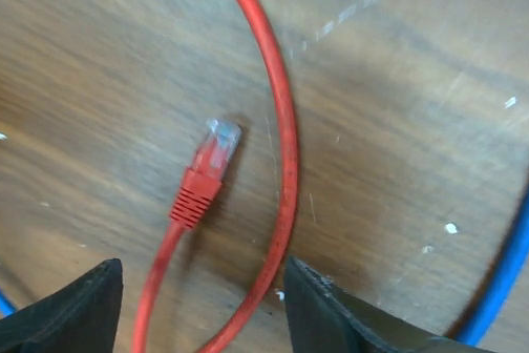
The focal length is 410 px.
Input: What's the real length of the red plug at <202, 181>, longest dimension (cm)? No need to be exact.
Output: around 4 cm
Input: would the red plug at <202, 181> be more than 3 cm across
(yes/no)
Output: no
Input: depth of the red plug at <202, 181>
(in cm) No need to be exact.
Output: around 16 cm
